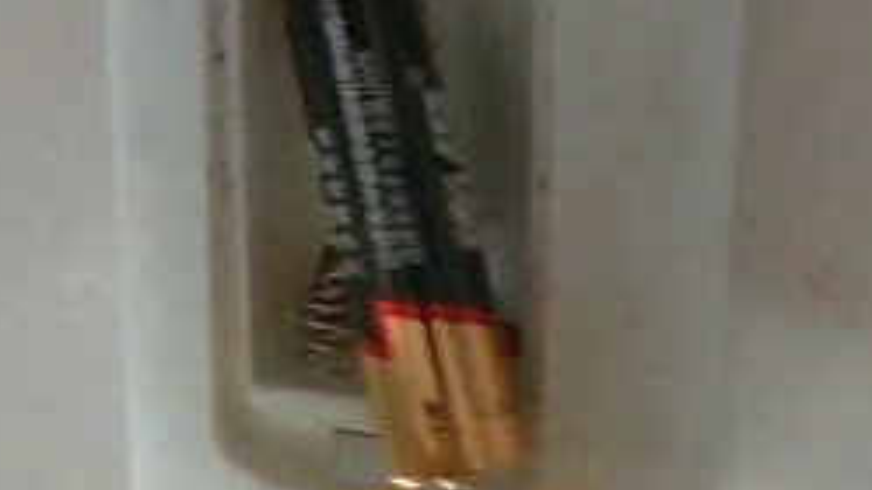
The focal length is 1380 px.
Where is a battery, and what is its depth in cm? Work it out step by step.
Position in the image: (390, 173)
Opposite edges: (325, 195), (461, 164)
Apparent size = √((461 − 325)² + (195 − 164)²) = 139 px
Physical size ≈ 1.0 cm
Distance = focal length × physical size / apparent size = 1380 × 1.0 / 139 = 9.9 cm
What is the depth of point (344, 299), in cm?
10.4
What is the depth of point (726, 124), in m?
0.10
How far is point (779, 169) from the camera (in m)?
0.11
